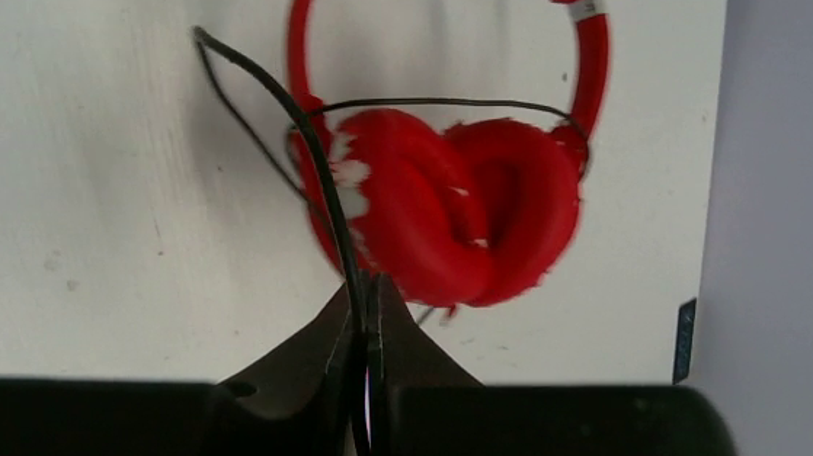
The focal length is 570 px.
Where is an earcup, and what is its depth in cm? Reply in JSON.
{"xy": [524, 170], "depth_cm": 26.2}
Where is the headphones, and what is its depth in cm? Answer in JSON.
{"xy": [466, 211], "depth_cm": 25.5}
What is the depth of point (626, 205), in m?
0.54
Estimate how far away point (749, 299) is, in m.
0.60
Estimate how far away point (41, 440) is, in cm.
3.2
